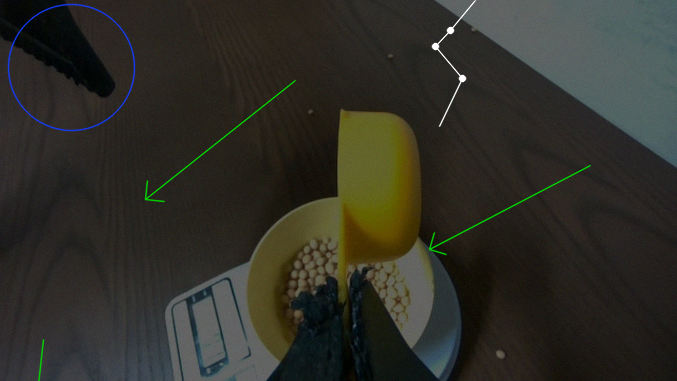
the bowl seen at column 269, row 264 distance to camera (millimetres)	242
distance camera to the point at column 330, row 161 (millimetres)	376
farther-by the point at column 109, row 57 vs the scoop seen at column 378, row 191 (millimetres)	440
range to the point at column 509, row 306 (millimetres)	274
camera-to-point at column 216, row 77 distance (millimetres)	484
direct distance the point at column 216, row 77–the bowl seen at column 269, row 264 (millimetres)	343
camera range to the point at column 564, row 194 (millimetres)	326
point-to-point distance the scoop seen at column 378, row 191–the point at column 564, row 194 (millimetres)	304
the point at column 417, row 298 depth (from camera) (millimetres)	228
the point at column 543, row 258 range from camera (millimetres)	293
